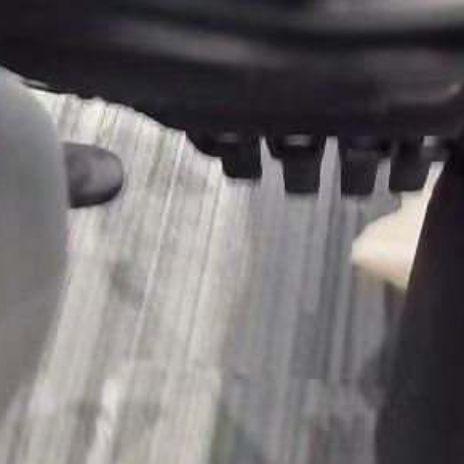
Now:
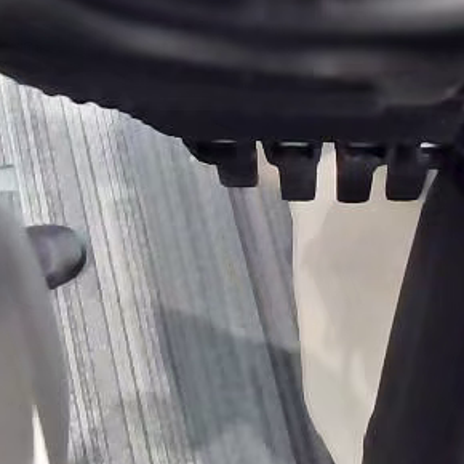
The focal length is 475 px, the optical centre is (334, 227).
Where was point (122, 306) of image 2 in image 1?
hidden
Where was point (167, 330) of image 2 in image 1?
hidden
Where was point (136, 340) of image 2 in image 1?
hidden
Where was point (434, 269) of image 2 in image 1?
on the gripper
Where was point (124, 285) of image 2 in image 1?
hidden
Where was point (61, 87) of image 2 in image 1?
on the gripper
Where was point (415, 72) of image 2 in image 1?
on the gripper
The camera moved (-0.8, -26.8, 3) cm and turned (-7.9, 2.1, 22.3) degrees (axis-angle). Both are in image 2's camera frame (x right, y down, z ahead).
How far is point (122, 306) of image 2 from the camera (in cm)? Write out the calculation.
In image 1: hidden, so can't triangulate
Estimated depth: about 52.8 cm
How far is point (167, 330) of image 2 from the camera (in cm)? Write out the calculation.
In image 1: hidden, so can't triangulate
Estimated depth: about 54.0 cm
